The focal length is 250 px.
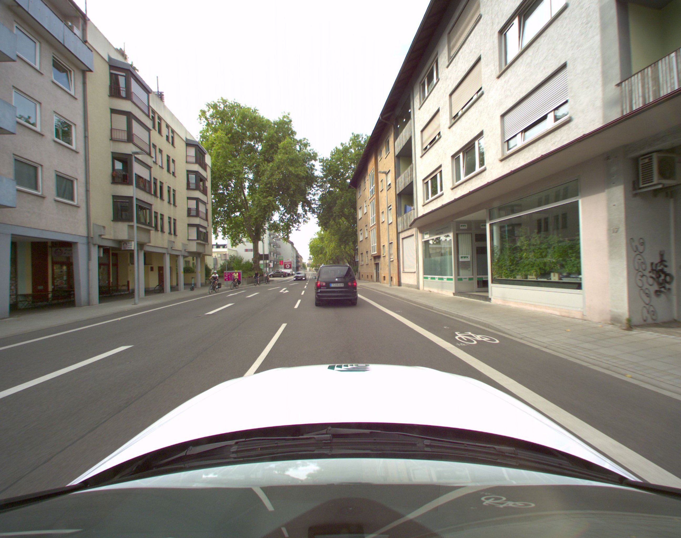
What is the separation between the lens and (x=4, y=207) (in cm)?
947

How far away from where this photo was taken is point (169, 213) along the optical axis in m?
21.8

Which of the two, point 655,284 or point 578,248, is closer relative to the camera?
point 655,284

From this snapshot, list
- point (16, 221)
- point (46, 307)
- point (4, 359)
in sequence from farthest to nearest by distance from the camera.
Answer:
point (46, 307)
point (16, 221)
point (4, 359)

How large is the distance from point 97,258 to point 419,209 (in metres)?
18.7

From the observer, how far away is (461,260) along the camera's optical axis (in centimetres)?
1112

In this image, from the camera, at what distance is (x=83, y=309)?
12661mm

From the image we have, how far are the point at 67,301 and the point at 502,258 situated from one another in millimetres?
23747

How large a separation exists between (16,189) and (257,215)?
24.3 meters

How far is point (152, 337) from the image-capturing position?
633 cm

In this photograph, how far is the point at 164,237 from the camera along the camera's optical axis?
21.0 meters

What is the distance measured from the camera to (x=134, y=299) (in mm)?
16863

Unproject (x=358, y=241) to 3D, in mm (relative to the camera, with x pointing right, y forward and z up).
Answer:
(1941, 38412, 3954)

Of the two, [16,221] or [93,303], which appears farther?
[93,303]

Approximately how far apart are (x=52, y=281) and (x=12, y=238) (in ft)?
19.7

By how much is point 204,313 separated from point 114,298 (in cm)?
1363

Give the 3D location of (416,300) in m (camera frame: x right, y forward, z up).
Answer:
(3.06, 10.88, -1.39)

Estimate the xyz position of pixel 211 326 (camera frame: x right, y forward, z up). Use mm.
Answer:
(-3798, 7248, -1644)

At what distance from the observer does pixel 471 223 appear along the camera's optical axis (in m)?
11.6

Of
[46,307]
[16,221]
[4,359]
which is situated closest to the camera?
[4,359]

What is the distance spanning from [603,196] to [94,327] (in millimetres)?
14509

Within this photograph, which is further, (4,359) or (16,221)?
(16,221)

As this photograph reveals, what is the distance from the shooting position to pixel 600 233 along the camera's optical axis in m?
5.72
